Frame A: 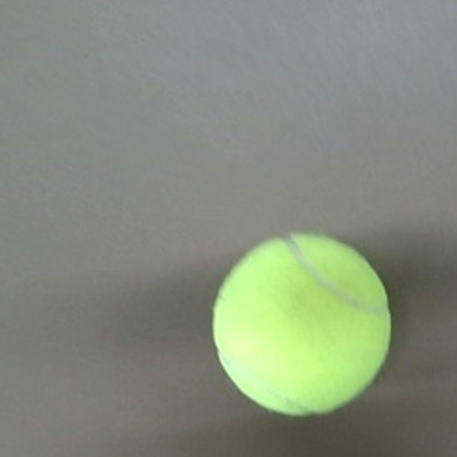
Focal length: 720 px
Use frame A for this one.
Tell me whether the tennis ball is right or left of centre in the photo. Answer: right
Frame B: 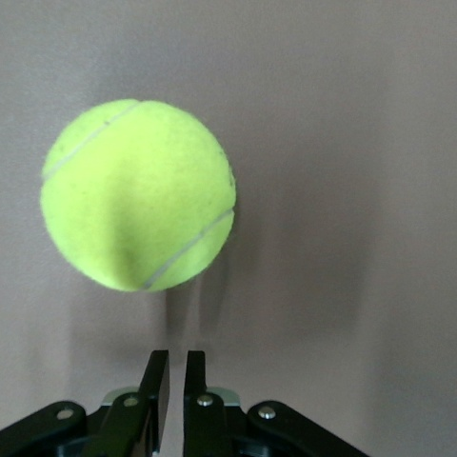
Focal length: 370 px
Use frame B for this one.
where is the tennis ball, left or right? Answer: left
